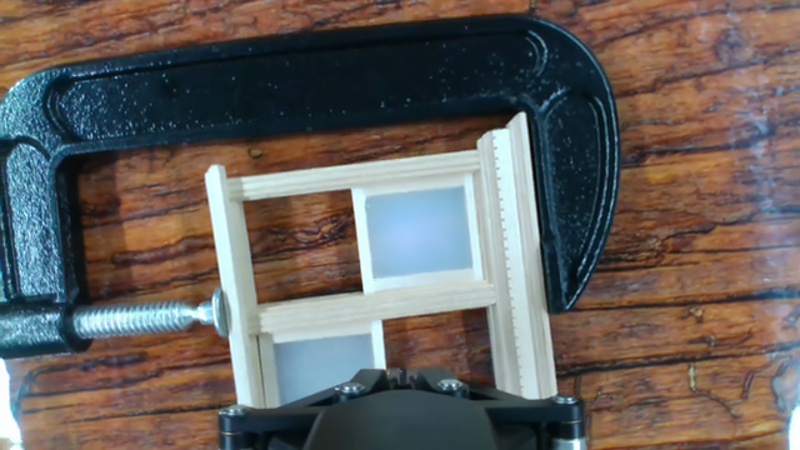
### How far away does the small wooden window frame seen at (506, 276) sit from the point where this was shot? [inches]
10.5 inches

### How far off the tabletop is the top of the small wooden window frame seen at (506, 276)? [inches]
0.9 inches

